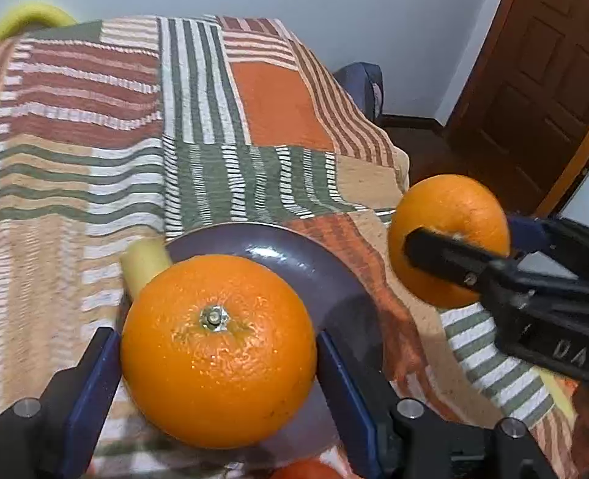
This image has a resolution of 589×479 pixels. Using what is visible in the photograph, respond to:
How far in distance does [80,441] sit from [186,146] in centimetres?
36.5

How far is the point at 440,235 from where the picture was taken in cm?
15.4

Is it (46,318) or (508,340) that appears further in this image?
(46,318)

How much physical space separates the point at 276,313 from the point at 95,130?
340mm

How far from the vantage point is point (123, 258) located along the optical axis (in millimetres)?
241

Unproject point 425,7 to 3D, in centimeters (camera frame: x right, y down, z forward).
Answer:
(69.5, -110.4, 150.6)

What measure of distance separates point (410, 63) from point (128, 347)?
202.4 cm

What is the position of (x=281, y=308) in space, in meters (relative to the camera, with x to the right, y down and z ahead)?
(-0.004, 0.020, 0.111)

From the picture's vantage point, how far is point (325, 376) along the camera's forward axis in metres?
0.11

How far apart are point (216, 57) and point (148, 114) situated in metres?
0.18

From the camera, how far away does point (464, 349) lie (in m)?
0.32

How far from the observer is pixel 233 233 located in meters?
0.31

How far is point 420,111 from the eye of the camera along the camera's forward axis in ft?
6.90

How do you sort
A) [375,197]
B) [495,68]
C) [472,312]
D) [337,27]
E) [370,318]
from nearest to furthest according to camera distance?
[370,318], [472,312], [375,197], [337,27], [495,68]

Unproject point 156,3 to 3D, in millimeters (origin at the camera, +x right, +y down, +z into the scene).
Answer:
(-415, -782, 1002)

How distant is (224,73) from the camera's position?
0.49 metres

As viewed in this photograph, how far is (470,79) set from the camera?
1.90m

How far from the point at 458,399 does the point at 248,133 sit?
0.36m

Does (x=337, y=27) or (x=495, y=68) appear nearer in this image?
(x=337, y=27)

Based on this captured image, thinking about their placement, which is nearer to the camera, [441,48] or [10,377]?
[10,377]

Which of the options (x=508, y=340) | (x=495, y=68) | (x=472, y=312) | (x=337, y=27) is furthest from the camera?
(x=495, y=68)

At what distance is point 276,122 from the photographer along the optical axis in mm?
458

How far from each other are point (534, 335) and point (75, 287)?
28.4 cm
